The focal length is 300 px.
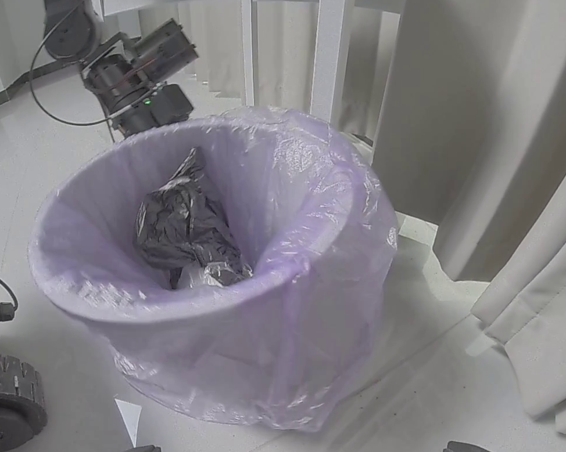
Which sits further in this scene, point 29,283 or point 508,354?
point 29,283

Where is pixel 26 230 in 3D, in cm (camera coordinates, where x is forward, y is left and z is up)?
(56.9, 57.5, 2.1)

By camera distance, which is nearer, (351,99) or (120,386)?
(120,386)

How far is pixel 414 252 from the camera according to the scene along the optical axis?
49.7 centimetres

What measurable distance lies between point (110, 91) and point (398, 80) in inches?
15.04

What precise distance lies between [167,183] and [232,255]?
95 mm

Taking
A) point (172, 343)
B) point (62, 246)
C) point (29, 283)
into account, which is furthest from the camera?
point (29, 283)

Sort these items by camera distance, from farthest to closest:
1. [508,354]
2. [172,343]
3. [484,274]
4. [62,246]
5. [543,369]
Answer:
1. [484,274]
2. [508,354]
3. [543,369]
4. [62,246]
5. [172,343]

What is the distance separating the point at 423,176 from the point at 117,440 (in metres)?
0.579

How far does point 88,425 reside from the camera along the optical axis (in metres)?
0.273

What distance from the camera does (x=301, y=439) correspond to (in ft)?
0.895

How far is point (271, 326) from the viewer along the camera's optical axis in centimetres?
14.6

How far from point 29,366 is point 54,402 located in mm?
72

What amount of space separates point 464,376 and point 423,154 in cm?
34.1

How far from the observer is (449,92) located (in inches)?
15.53

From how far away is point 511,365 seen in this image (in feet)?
1.057

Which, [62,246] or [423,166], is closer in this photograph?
[62,246]

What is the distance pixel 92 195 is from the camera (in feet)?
0.801

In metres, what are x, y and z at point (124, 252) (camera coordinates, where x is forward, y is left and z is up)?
(0.261, 0.145, -0.019)

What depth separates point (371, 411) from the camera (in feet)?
0.964

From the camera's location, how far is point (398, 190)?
0.519 metres

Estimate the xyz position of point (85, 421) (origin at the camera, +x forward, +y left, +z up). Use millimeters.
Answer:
(276, 248, -221)

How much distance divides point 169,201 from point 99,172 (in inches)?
2.76
